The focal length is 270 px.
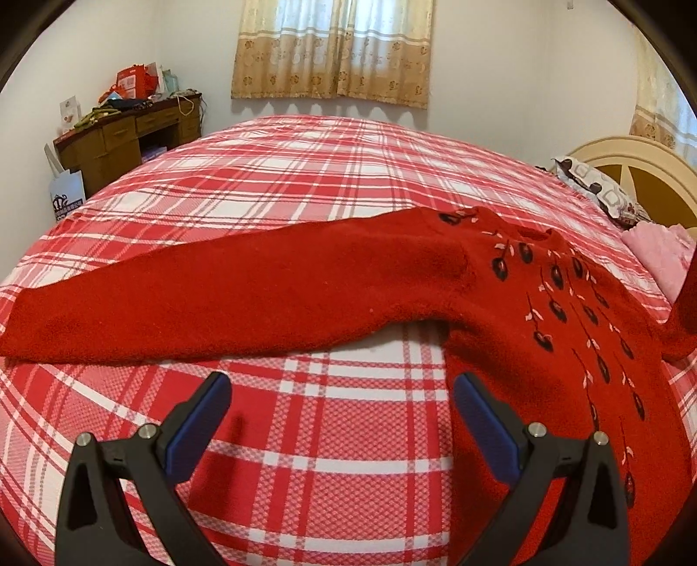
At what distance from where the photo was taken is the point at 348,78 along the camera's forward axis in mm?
1418

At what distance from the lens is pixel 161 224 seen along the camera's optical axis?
0.794 feet

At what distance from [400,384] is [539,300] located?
171mm

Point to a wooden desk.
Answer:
[126, 139]

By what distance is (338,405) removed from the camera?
0.131 m

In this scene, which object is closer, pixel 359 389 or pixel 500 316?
pixel 359 389

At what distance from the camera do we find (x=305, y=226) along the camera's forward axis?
24.7 centimetres

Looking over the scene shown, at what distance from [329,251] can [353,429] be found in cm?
13.8

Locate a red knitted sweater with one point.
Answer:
(545, 314)

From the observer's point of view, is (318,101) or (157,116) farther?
(318,101)

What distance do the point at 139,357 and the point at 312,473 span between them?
12.2 cm

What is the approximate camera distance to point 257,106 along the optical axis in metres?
1.651

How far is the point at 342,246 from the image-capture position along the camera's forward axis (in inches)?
8.57

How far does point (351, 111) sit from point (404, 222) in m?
1.925

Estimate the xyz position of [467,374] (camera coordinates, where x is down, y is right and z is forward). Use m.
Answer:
(0.032, 0.052, 0.098)

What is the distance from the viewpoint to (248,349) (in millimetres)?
145

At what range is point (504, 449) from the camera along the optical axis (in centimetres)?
6.1

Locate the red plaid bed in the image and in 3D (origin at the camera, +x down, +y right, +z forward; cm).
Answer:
(305, 183), at (-15.7, -4.9, 34.3)

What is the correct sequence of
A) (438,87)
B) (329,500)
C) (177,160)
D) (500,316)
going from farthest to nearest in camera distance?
(438,87)
(177,160)
(500,316)
(329,500)

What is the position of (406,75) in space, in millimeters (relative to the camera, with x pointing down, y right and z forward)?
(-1591, 470, 1371)
